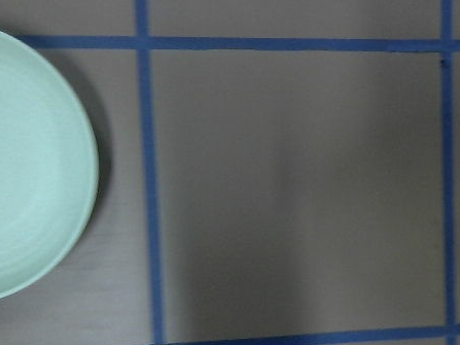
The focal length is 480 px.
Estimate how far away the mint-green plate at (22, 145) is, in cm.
34.0
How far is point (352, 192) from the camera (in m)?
0.39
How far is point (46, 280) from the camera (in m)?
0.37
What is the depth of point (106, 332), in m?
0.37
